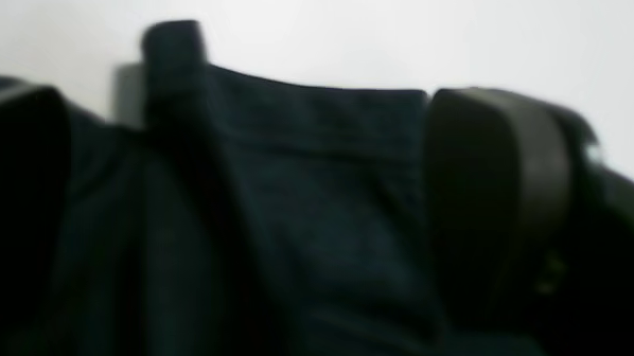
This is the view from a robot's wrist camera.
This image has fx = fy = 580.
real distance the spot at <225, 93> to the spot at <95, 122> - 37 millimetres
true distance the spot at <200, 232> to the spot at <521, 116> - 92 millimetres
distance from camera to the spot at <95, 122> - 144 millimetres
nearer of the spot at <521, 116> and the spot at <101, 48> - The spot at <521, 116>
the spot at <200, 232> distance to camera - 148 millimetres
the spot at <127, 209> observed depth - 145 millimetres
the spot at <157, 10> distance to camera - 155 millimetres
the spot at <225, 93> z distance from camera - 160 millimetres
